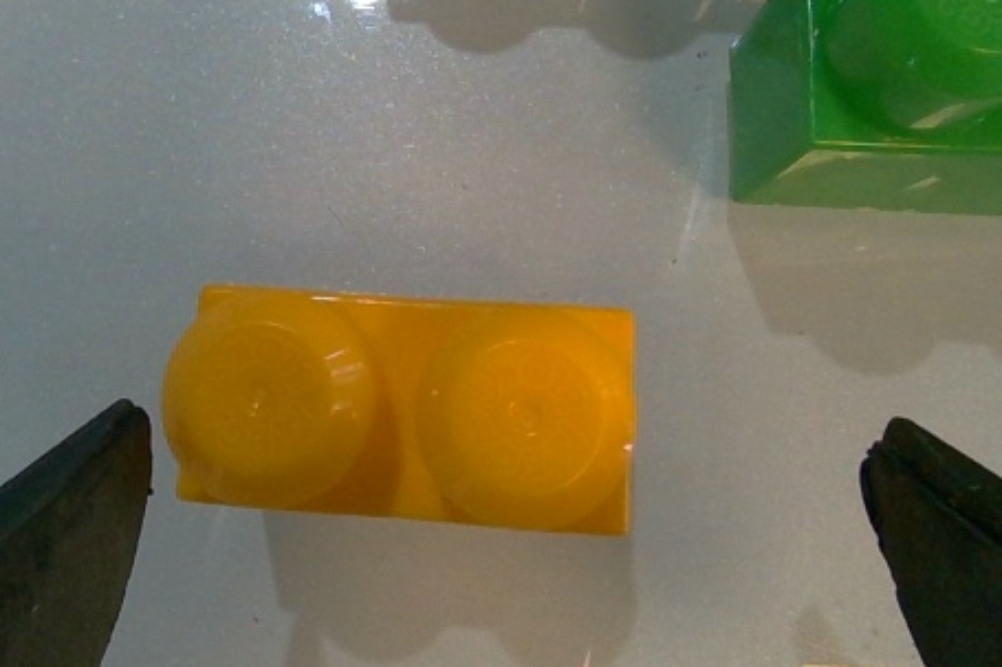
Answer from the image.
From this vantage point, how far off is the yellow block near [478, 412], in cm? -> The yellow block near [478, 412] has a depth from the camera of 9.9 centimetres.
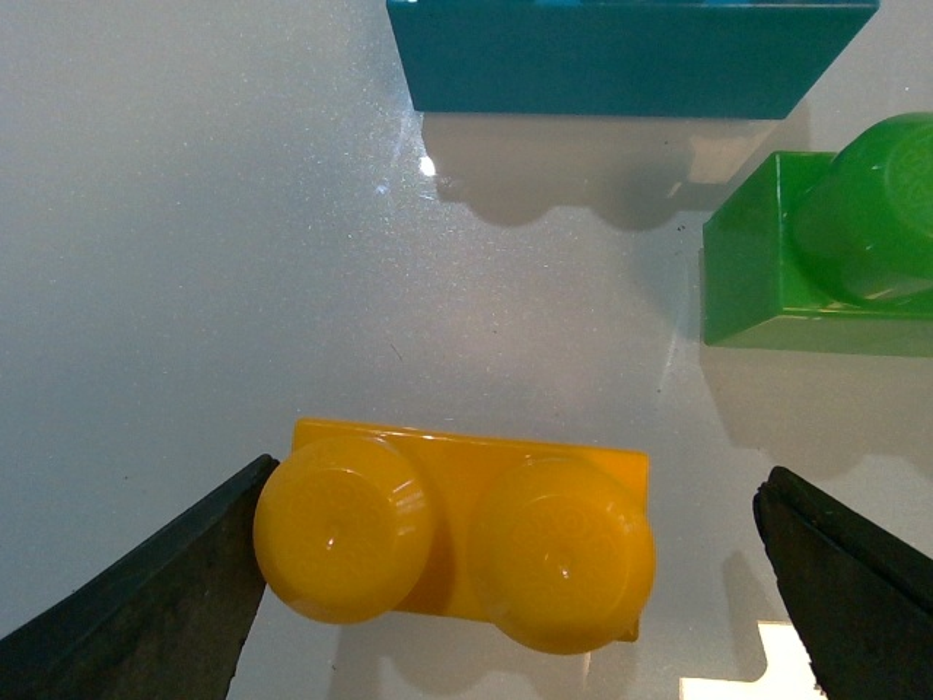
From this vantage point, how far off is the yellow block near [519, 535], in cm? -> The yellow block near [519, 535] has a depth from the camera of 7.6 centimetres.
